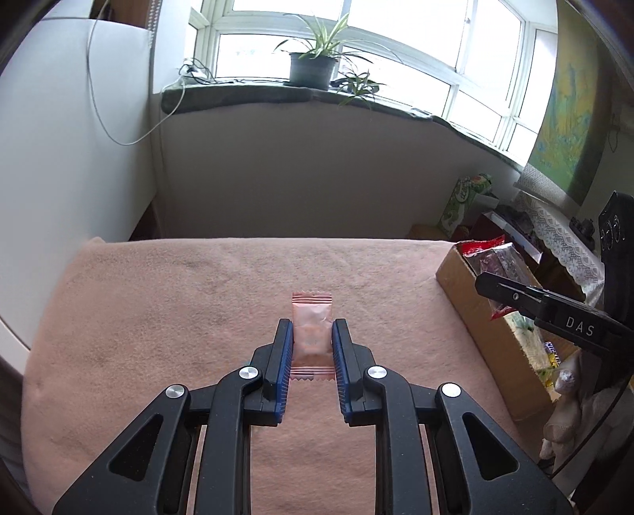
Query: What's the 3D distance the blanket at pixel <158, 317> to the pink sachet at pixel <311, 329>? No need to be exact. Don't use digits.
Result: nineteen centimetres
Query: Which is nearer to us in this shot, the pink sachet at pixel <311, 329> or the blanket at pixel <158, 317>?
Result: the pink sachet
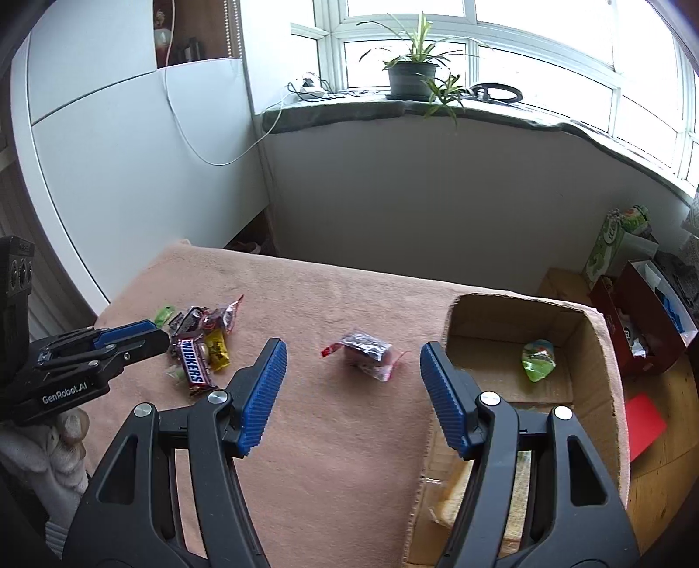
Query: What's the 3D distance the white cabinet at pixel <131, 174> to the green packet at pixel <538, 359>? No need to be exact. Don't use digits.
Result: seventy centimetres
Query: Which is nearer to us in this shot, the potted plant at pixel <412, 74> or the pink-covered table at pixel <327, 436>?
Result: the pink-covered table
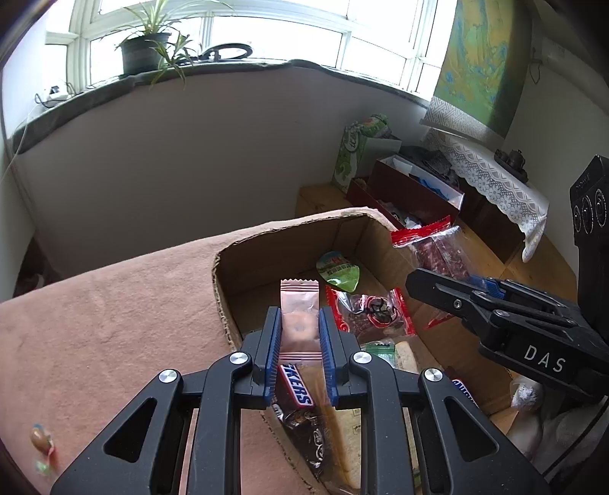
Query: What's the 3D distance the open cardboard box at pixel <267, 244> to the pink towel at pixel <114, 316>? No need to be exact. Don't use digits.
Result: seventeen centimetres
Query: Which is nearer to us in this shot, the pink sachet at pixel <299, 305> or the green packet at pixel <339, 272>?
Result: the pink sachet
